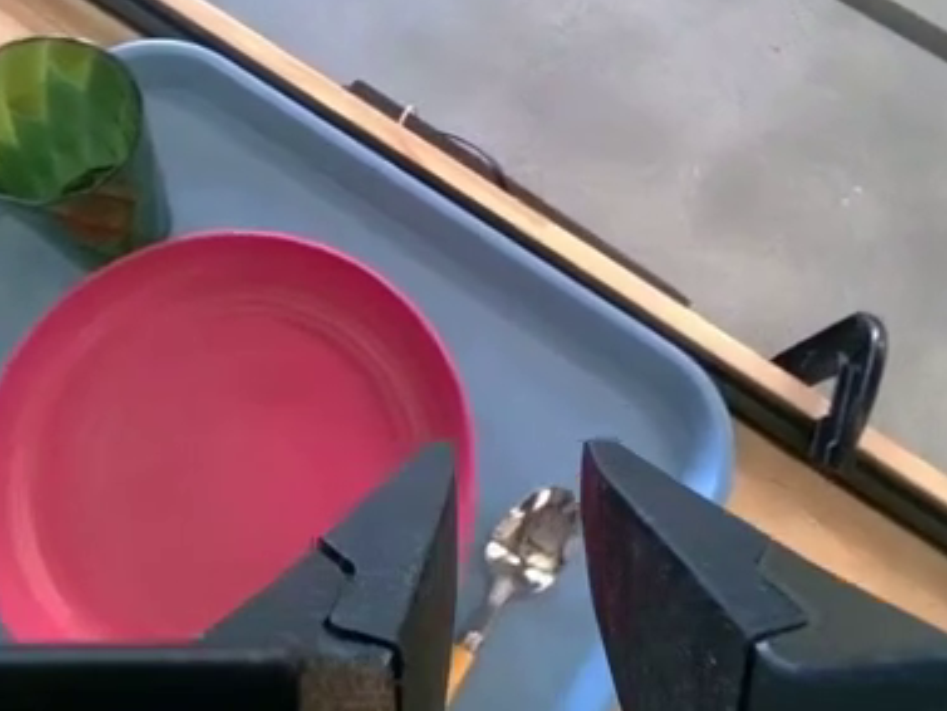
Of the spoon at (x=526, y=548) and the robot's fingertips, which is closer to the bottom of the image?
the spoon at (x=526, y=548)
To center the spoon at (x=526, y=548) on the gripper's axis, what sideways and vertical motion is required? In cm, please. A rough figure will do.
3 to the right, then 20 down
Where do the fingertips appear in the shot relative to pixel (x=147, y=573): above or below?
above
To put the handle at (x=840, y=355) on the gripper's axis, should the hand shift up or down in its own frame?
down
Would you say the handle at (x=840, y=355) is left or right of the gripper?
right
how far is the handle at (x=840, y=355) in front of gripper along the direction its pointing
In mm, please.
351
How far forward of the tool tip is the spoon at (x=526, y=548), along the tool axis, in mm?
267
